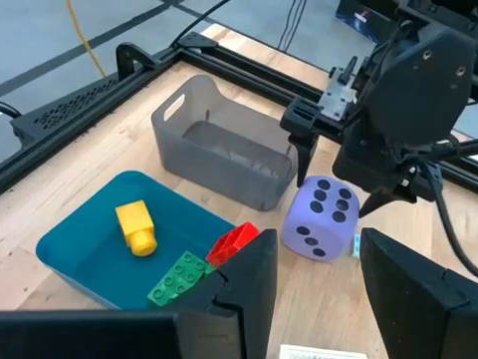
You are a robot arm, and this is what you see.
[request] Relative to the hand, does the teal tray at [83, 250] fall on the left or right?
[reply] To line up with the teal tray, the gripper must shift left.
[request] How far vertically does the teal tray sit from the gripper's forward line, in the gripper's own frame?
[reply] In the gripper's frame, the teal tray's up/down displacement from the approach line is 5.0 in down.
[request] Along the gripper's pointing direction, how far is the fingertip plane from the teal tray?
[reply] Moving straight along its axis, the tool tip reaches the level of the teal tray after 7.8 in.
